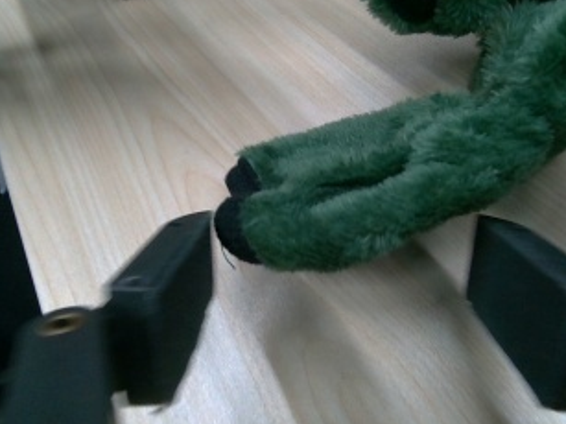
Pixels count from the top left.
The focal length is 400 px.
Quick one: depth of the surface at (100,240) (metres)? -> Depth: 0.154 m.
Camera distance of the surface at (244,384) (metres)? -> Close to 0.114 m.
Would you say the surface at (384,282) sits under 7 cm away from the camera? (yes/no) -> No.
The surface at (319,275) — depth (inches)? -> 4.9 in or so.
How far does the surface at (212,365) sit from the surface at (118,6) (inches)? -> roughly 8.7 in
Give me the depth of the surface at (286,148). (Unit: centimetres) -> Roughly 9.9 cm from the viewpoint.
